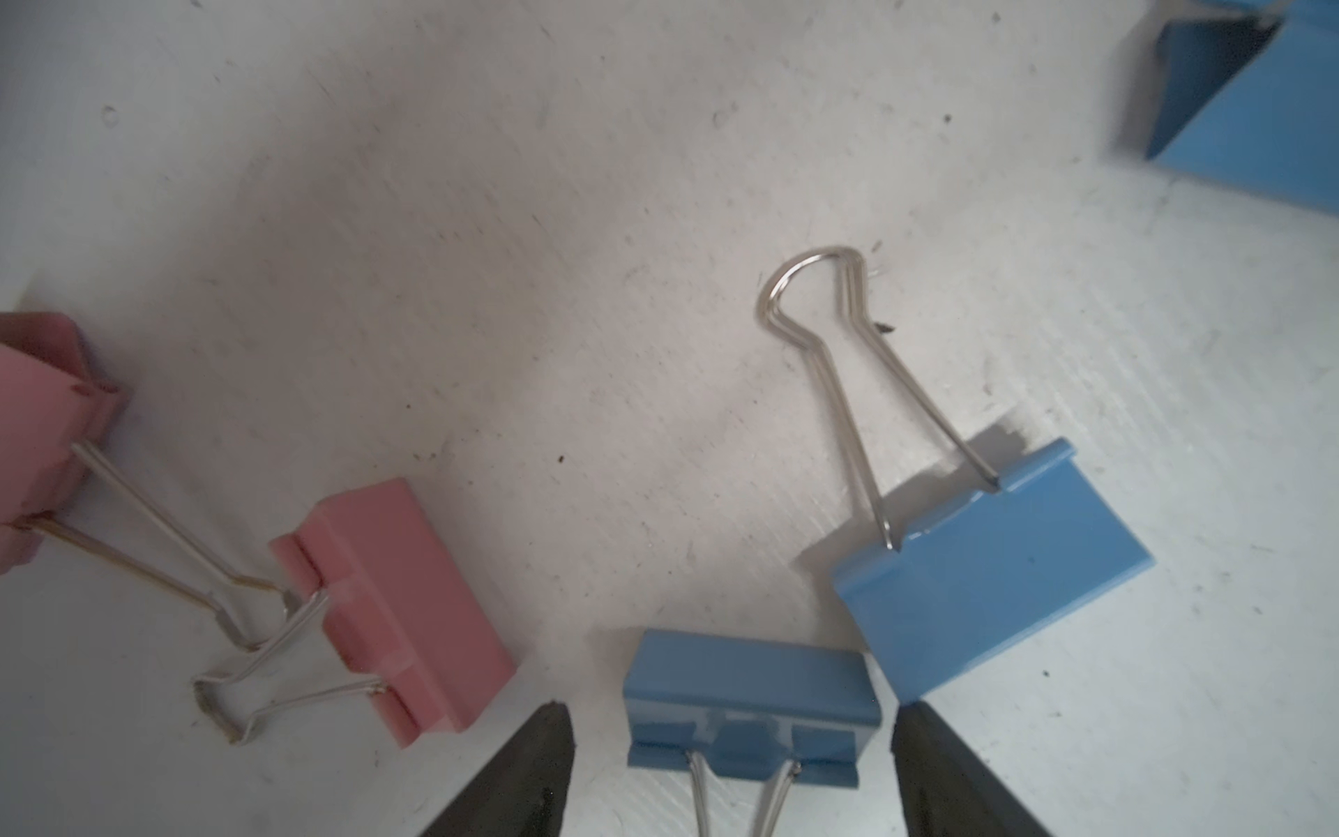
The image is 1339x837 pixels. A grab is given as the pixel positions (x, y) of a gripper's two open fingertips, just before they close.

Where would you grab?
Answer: [[291, 438], [497, 773]]

